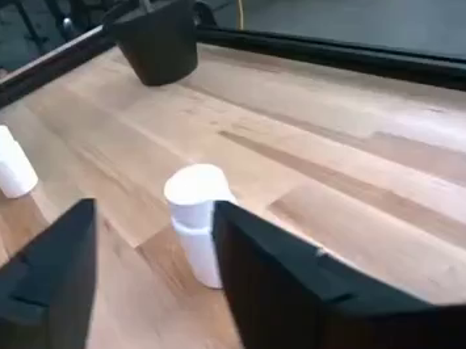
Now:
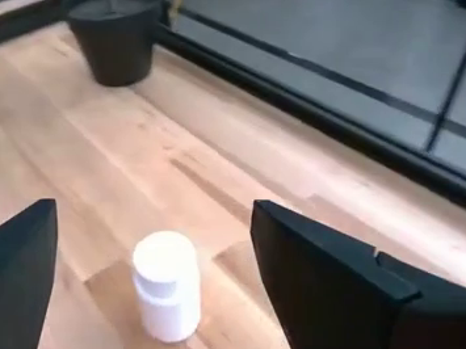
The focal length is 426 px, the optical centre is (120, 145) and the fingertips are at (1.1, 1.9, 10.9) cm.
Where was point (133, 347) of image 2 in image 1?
[184, 297]
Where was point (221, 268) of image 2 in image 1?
[276, 214]
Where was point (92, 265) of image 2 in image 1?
[143, 233]
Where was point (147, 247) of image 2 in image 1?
[177, 180]
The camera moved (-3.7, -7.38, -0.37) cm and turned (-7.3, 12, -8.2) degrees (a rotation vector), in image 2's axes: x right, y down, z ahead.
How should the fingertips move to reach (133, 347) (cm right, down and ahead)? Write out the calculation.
Match in image 1: (184, 297)
Lens distortion: small
Without the rotation = (184, 297) rotated by (7.3, -12, 8.2) degrees = (76, 239)
Disparity in y = 239 - 347 = -108 px
Pixels from centre = 239 - 145 = 94 px
Depth = (focal length × move down - pixels from centre × move ahead) / disparity = (426 × (-7.38) - 94 × (-0.37)) / (-108) = (-3143.88 - (-34.78)) / (-108) = -3109.1 / (-108) = 28.8 cm
Right of the camera = (x - centre x) × depth / focal length = (133 - 120) × 28.8 / 426 = 0.9 cm
Down from the camera = (y - centre y) × depth / focal length = (347 - 145) × 28.8 / 426 = 13.7 cm
From the fingertips = (right, down, depth) - fingertips = (0.9, 13.7, 28.8) - (1.1, 1.9, 10.9) = (-0.2, 11.8, 17.9) cm
Between the fingers? no
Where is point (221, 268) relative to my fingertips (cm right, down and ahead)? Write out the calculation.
Match in image 1: (276, 214)
Lens distortion: small
Without the rotation = (276, 214) rotated by (7.3, -12, 8.2) degrees = (173, 171)
Disparity in y = 171 - 268 = -97 px
Pixels from centre = 171 - 145 = 26 px
Depth = (focal length × move down - pixels from centre × move ahead) / disparity = (426 × (-7.38) - 26 × (-0.37)) / (-97) = (-3143.88 - (-9.62)) / (-97) = -3134.26 / (-97) = 32.3 cm
Right of the camera = (x - centre x) × depth / focal length = (221 - 120) × 32.3 / 426 = 7.7 cm
Down from the camera = (y - centre y) × depth / focal length = (268 - 145) × 32.3 / 426 = 9.3 cm
From the fingertips = (right, down, depth) - fingertips = (7.7, 9.3, 32.3) - (1.1, 1.9, 10.9) = (6.6, 7.4, 21.4) cm
Between the fingers? no
